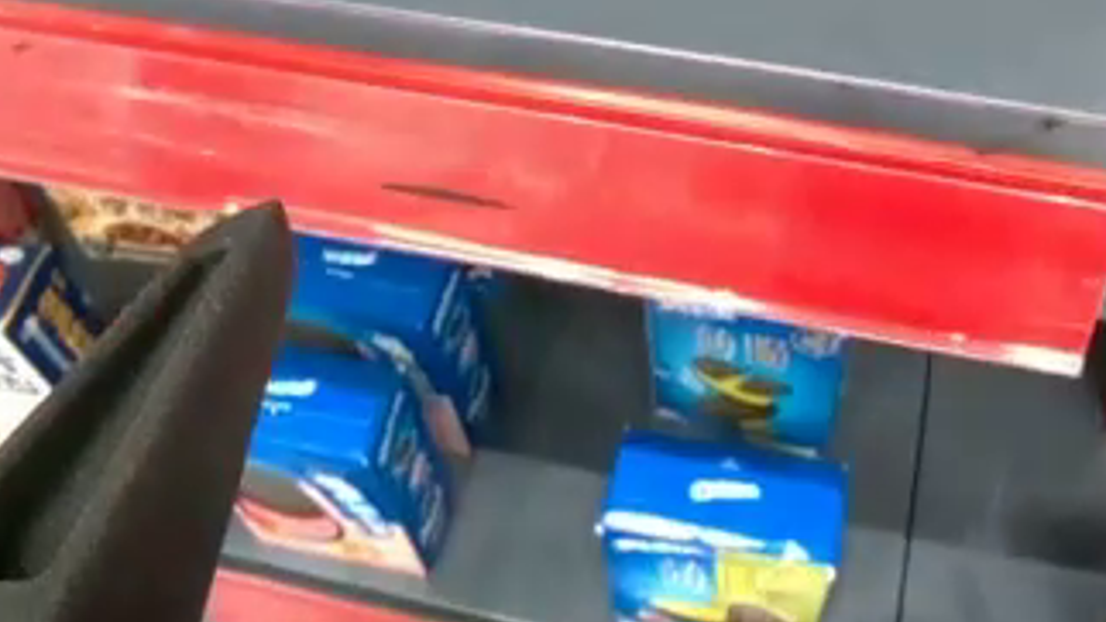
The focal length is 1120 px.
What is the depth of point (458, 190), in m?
0.235
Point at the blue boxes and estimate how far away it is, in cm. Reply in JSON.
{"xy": [726, 537], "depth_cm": 47.7}
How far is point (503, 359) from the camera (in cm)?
67.5
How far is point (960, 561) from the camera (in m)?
0.598
